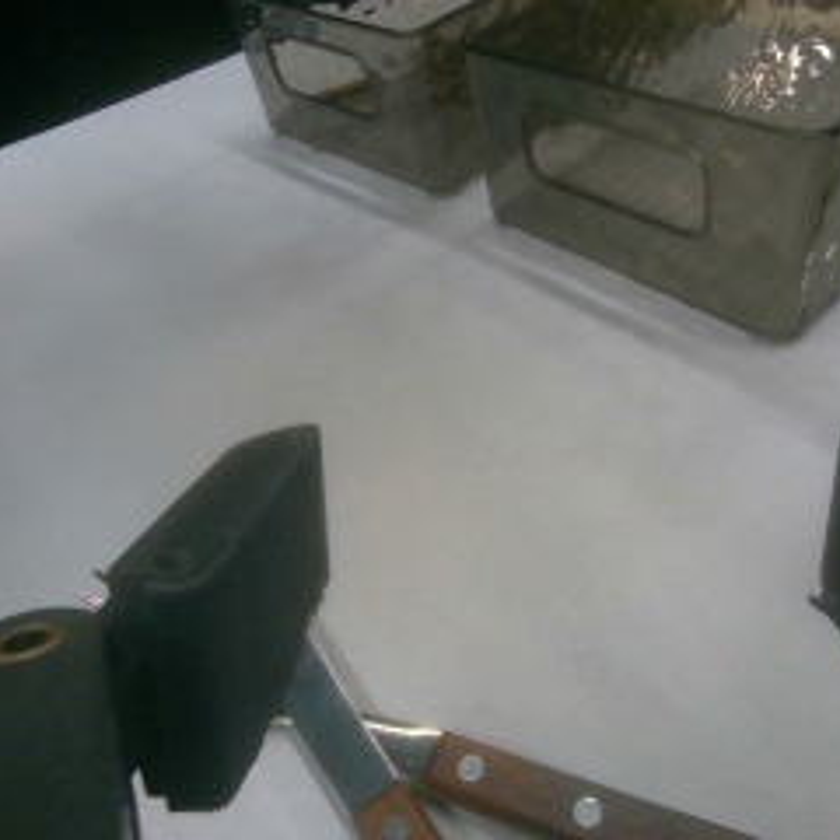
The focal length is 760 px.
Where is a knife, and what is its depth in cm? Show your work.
Position in the image: (379, 799)
Opposite edges: (322, 772), (372, 741)
Size in pixels = sqrt((372 - 322)^2 + (772 - 741)^2) = 59 px
Real size: about 1.3 cm
Distance = focal length * real size / size in pixels = 760 * 1.3 / 59 = 16.7 cm
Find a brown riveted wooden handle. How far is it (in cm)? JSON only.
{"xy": [495, 782], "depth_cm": 16.4}
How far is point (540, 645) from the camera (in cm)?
19.6
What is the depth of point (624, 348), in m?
0.272
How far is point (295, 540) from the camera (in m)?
0.086
